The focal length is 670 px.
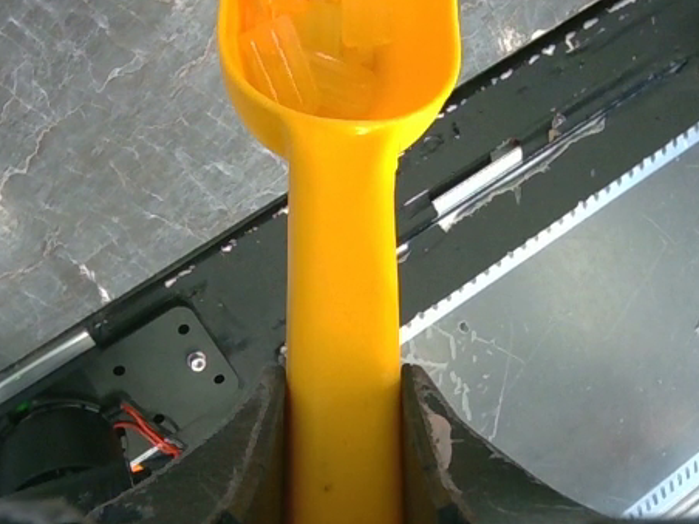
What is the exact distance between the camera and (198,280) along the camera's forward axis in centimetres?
36.6

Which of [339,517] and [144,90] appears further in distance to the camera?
[144,90]

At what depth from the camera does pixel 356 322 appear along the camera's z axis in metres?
0.129

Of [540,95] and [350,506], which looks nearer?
[350,506]

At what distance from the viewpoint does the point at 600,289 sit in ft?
1.670

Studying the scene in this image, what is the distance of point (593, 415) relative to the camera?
22.16 inches

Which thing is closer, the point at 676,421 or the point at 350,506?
the point at 350,506

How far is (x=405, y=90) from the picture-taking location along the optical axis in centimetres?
16.0

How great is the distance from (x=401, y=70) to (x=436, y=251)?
10.58 inches

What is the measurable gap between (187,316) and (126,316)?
0.032 m

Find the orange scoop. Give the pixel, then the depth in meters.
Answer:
(337,54), 0.164 meters

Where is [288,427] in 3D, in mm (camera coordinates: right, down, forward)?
(-11, 29, 117)

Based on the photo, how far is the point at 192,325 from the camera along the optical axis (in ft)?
1.209

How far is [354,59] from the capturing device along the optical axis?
16.4cm

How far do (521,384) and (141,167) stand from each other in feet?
1.070

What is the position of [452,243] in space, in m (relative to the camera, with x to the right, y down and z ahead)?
(0.066, -0.012, 0.429)

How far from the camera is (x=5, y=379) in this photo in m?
0.340

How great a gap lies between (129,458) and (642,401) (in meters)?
0.477
